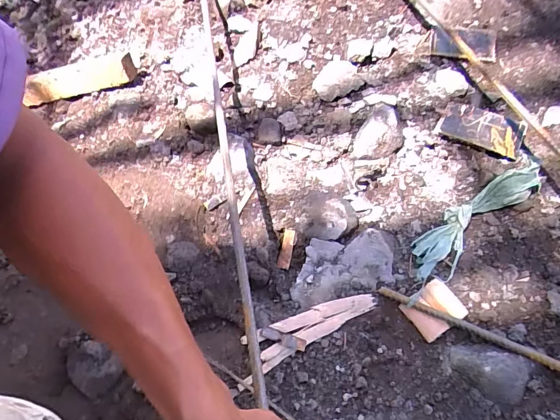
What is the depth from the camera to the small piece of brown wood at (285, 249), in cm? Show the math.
Edge pixels: (290, 229), (282, 269)
Actual size across the line of sight ~ 5.6 cm
Size in the image = sqrt((290 - 282)**2 + (269 - 229)**2) = 41 px
Focal length ~ 400 px
Distance from the camera = focal length * actual size / size in the image = 400 * 5.6 / 41 = 54.6 cm
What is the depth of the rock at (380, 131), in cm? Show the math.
Edge pixels: (379, 104), (379, 158)
Actual size across the line of sight ~ 8.3 cm
Size in the image = 158 - 104 = 54 px
Distance from the camera = focal length * actual size / size in the image = 400 * 8.3 / 54 = 61.5 cm
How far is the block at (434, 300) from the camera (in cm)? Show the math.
Edge pixels: (413, 324), (454, 293)
Actual size across the line of sight ~ 6.3 cm
Size in the image = sqrt((454 - 413)**2 + (324 - 293)**2) = 51 px
Distance from the camera = focal length * actual size / size in the image = 400 * 6.3 / 51 = 49.4 cm
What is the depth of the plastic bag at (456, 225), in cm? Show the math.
Edge pixels: (416, 279), (534, 162)
Actual size across the line of sight ~ 22.5 cm
Size in the image = sqrt((534 - 416)**2 + (279 - 162)**2) = 166 px
Distance from the camera = focal length * actual size / size in the image = 400 * 22.5 / 166 = 54.2 cm
